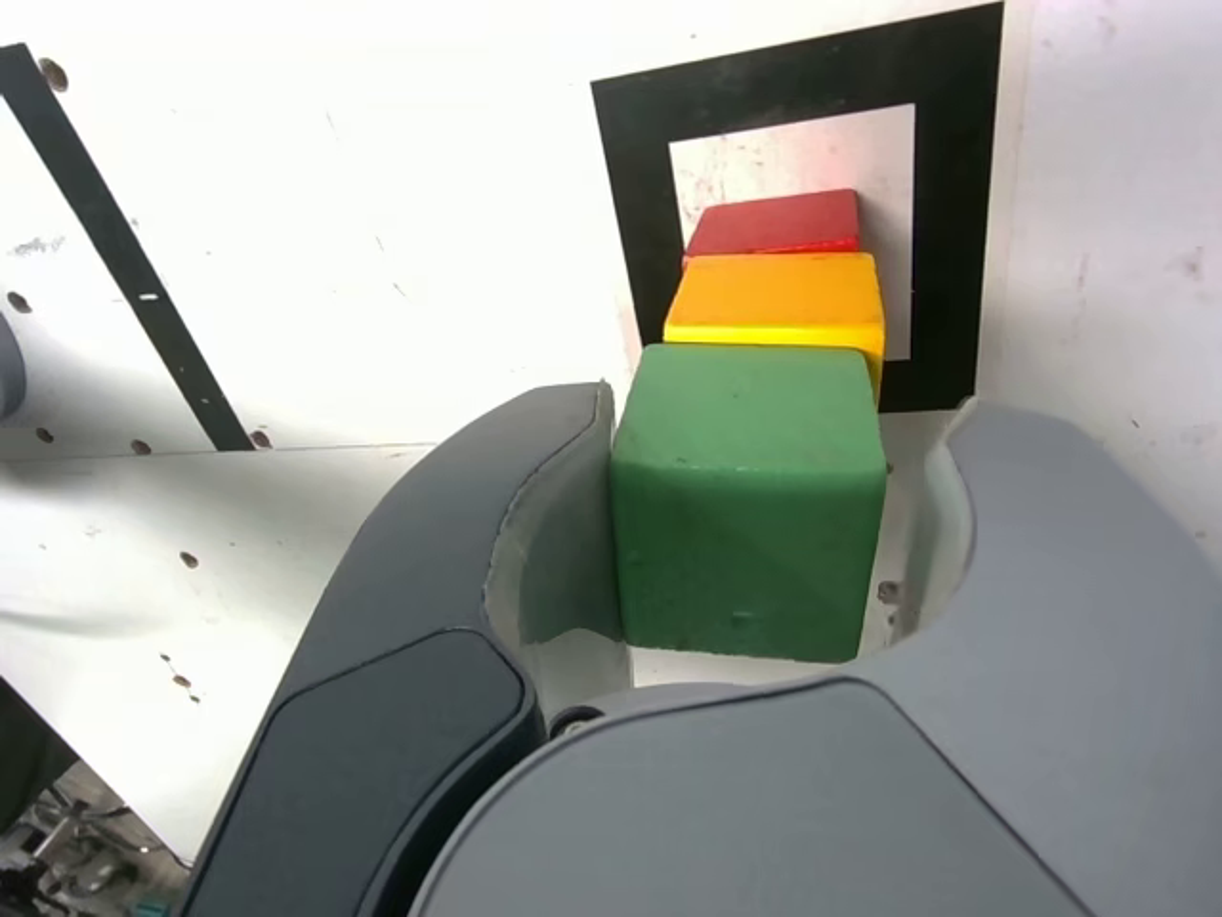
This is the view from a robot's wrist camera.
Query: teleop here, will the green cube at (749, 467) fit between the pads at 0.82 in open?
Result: no
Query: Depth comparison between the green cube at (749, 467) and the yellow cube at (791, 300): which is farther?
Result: yellow cube
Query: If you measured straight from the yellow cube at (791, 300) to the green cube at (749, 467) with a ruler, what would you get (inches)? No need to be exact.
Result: 2
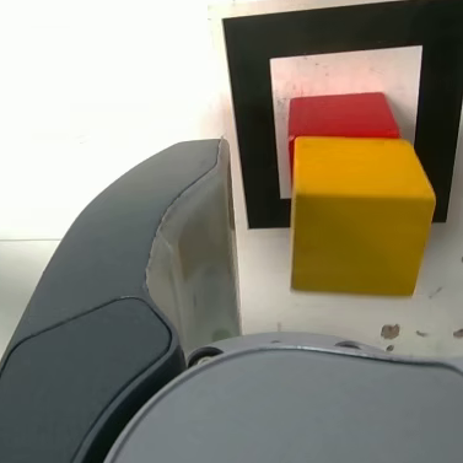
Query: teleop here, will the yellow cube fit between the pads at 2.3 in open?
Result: yes
